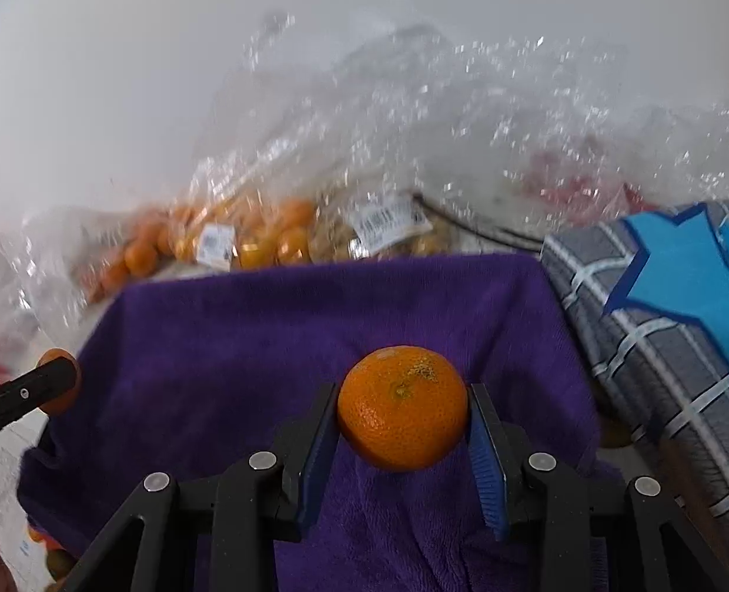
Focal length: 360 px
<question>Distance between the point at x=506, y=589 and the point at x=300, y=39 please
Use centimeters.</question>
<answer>roughly 41 cm</answer>
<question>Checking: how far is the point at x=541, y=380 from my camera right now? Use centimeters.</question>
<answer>Close to 15 cm.</answer>
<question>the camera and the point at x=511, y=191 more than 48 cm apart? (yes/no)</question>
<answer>No</answer>
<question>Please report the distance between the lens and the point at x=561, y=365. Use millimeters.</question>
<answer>Maybe 142 mm.</answer>
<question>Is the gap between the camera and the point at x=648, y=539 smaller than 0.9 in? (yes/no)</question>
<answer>No</answer>
